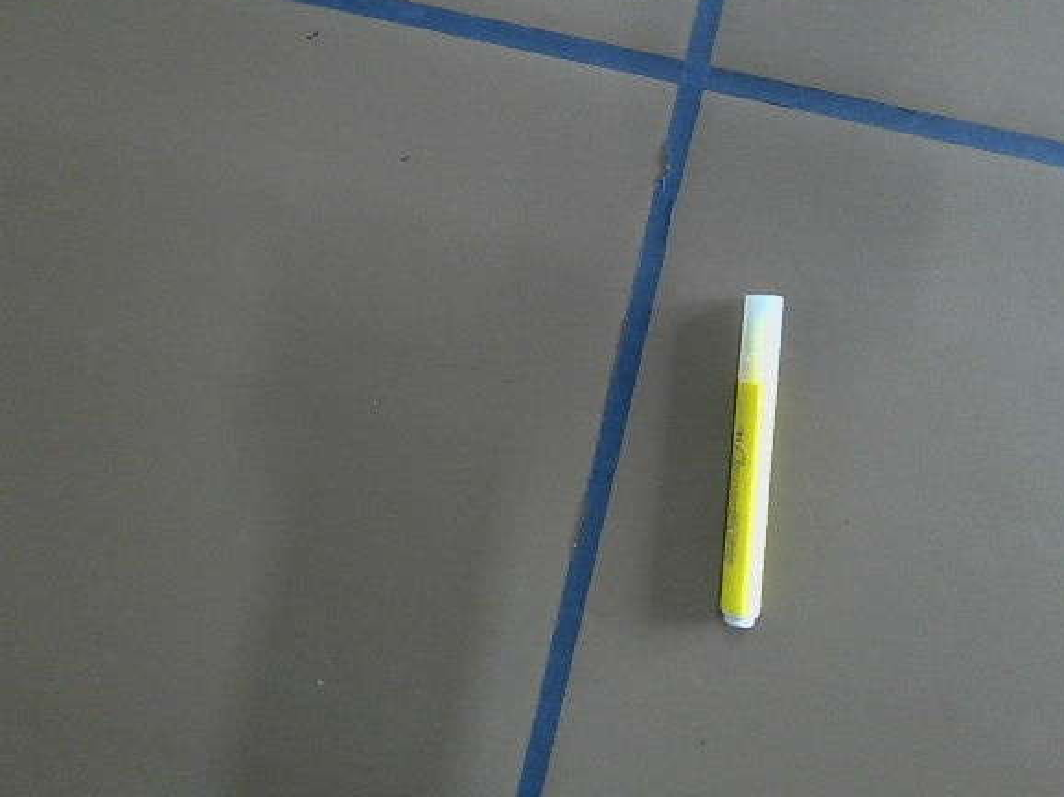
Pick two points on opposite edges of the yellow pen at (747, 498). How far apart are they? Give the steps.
Actual size ≈ 13.4 cm
Edge pixels: (738, 626), (764, 294)
Apparent size = √((764 − 738)² + (626 − 294)²) = 333 px
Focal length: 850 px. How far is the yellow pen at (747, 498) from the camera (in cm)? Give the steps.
Distance = focal length × actual size / apparent size = 850 × 13.4 / 333 = 34.2 cm
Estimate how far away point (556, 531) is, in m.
0.354
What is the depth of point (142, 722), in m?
0.355
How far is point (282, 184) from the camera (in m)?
0.359
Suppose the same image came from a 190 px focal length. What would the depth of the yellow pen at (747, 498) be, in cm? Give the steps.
Distance = focal length × actual size / apparent size = 190 × 13.4 / 333 = 7.6 cm
